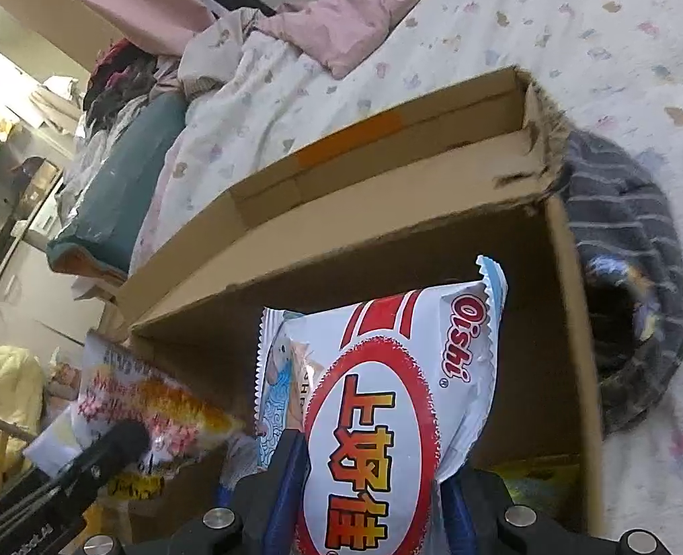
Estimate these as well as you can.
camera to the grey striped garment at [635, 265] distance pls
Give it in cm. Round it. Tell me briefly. About 17 centimetres.
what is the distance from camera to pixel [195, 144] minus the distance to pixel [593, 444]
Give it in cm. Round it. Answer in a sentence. It's 46 centimetres deeper.
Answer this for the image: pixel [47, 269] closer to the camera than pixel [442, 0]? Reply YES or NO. NO
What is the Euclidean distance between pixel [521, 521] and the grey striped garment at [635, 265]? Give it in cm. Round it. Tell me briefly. Straight line: 16 centimetres.
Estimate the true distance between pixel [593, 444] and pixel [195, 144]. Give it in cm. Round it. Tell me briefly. approx 60 centimetres
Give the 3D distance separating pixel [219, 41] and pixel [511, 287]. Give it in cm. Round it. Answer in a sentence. My estimate is 83 centimetres.
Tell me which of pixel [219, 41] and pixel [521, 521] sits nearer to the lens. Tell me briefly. Pixel [521, 521], by the look of it.
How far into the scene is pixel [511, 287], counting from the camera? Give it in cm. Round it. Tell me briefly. Depth: 20 centimetres.
